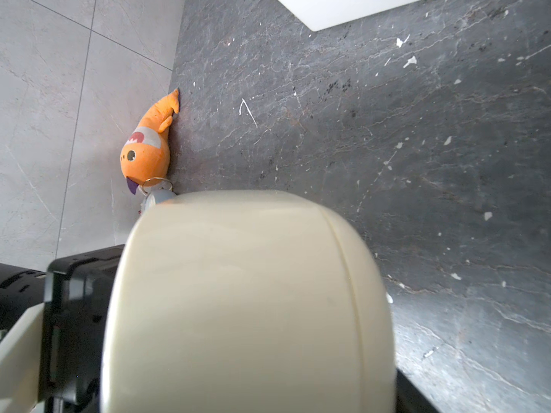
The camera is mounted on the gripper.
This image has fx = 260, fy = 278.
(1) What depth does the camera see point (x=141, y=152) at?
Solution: 20.8 inches
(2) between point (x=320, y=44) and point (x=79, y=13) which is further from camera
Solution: Point (x=79, y=13)
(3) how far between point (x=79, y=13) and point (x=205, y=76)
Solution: 13.2 inches
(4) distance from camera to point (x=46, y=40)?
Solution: 20.7 inches
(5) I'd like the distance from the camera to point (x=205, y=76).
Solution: 20.3 inches
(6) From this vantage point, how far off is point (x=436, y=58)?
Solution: 8.9 inches
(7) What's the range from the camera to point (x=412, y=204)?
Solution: 9.0 inches
